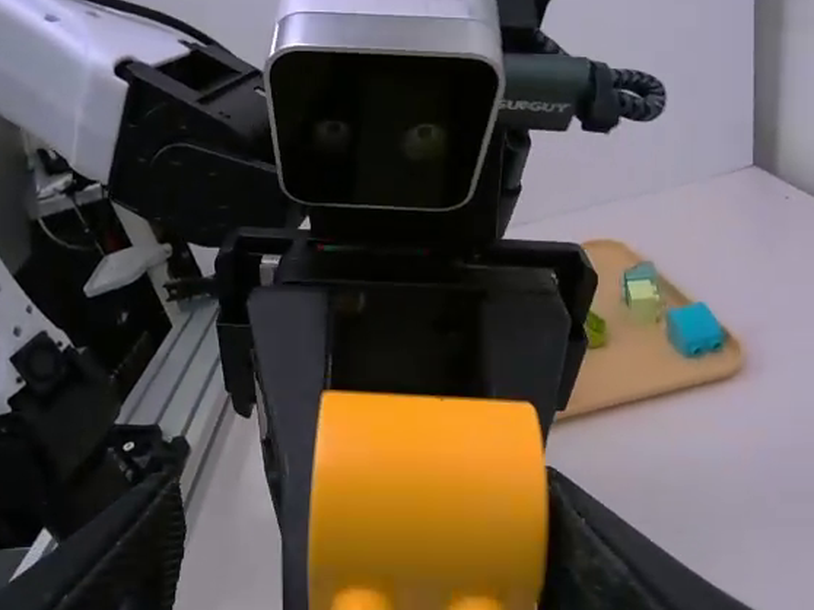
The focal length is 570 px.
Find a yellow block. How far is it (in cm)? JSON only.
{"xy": [429, 518], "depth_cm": 7.6}
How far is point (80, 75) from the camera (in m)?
0.210
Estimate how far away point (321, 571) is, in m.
0.078
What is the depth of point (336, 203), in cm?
13.3
